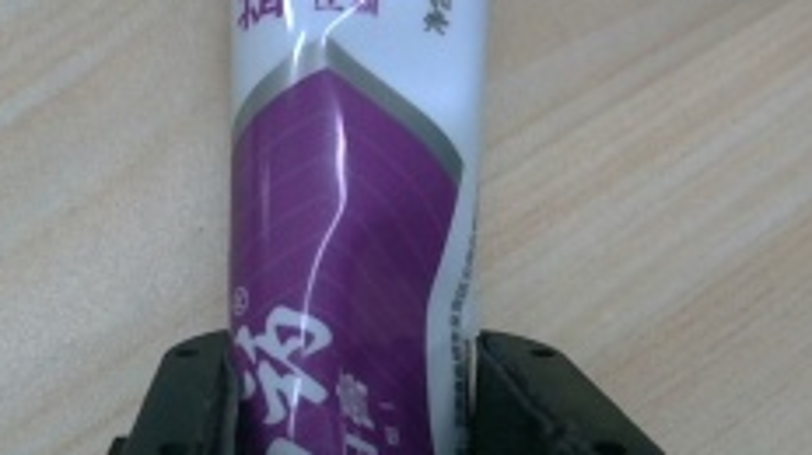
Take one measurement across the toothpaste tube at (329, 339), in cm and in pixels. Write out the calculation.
Real size ≈ 2.7 cm
Edges: (236, 339), (467, 339)
Size in pixels = 467 - 236 = 231 px
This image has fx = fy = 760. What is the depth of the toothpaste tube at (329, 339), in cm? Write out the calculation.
Depth = focal length · real size / size in pixels = 760 · 2.7 / 231 = 8.9 cm
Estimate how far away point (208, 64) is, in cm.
11.7
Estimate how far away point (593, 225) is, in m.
0.118
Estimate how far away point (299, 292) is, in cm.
8.3
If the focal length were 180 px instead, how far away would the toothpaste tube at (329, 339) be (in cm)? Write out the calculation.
Depth = focal length · real size / size in pixels = 180 · 2.7 / 231 = 2.1 cm
